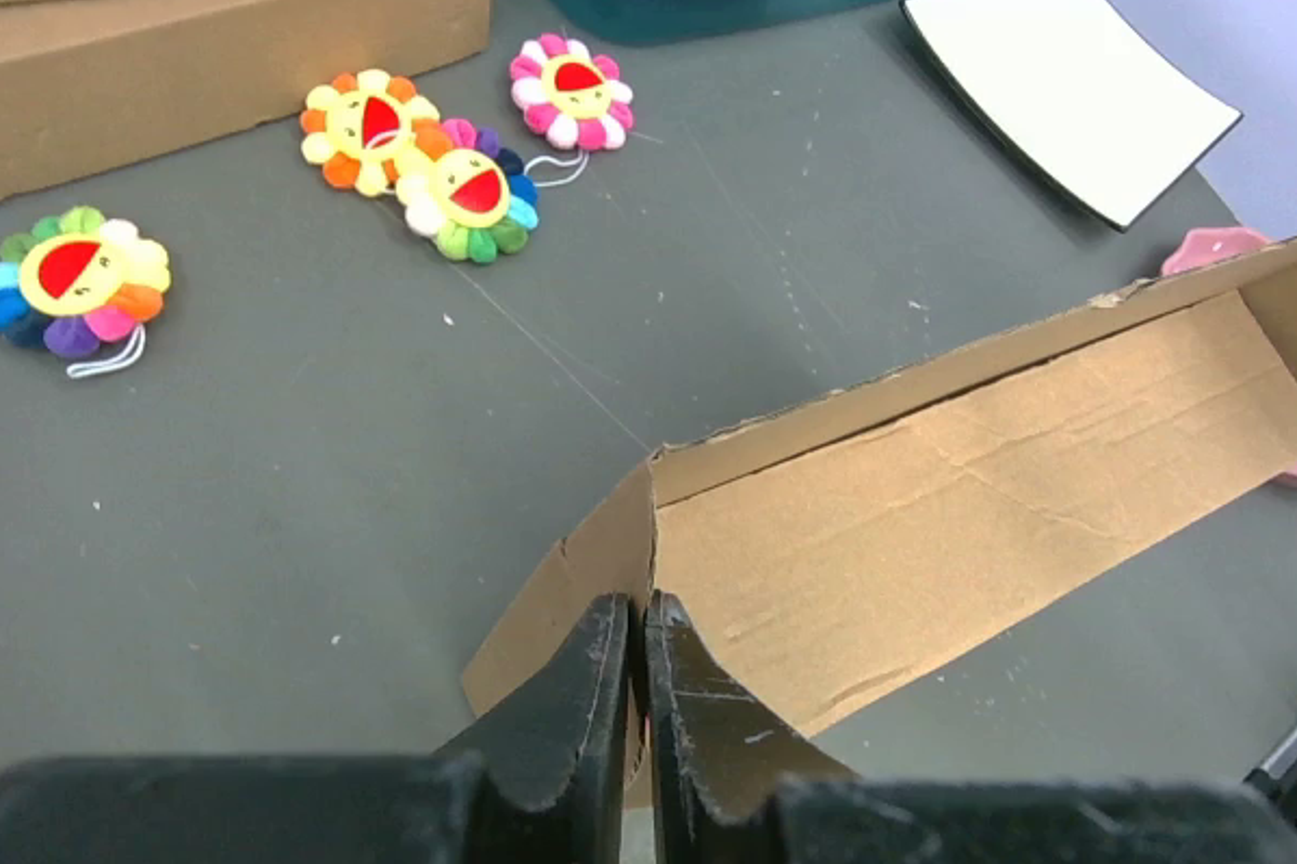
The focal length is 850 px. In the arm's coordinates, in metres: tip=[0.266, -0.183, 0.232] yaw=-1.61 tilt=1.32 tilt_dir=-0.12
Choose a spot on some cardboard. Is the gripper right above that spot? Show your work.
Cardboard: pixel (83, 87)
Spot straight below the gripper: (635, 614)
Offset right in the image ≈ -0.192 m
Offset up in the image ≈ 0.256 m
Image right, in the arm's axes = (cos(yaw), sin(yaw)) = (cos(-1.61), sin(-1.61)) = (-0.039, -0.999)
Image up, in the arm's axes = (-sin(yaw), cos(yaw)) = (0.999, -0.039)
Move = offset right × image right + offset up × image up = -0.192 × (-0.039, -0.999) + 0.256 × (0.999, -0.039) = (0.263, 0.182) m
New position = tip + move = (0.266, -0.183) + (0.263, 0.182) = (0.529, -0.001) m
Distance to move = √(0.263² + 0.182²) = 0.320 m
Lined up (within 0.02 m)? 0.320 ≥ 0.02, so no
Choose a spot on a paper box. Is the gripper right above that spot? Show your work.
Paper box: pixel (858, 535)
Spot straight below the gripper: (635, 614)
Offset right in the image ≈ 0.065 m
Offset up in the image ≈ 0.035 m
Image right, in the arm's axes = (cos(yaw), sin(yaw)) = (cos(-1.61), sin(-1.61)) = (-0.039, -0.999)
Image up, in the arm's axes = (-sin(yaw), cos(yaw)) = (0.999, -0.039)
Move = offset right × image right + offset up × image up = 0.065 × (-0.039, -0.999) + 0.035 × (0.999, -0.039) = (0.032, -0.066) m
New position = tip + move = (0.266, -0.183) + (0.032, -0.066) = (0.298, -0.249) m
Distance to move = √(0.032² + (-0.066)²) = 0.073 m
Lined up (within 0.02 m)? 0.073 ≥ 0.02, so no
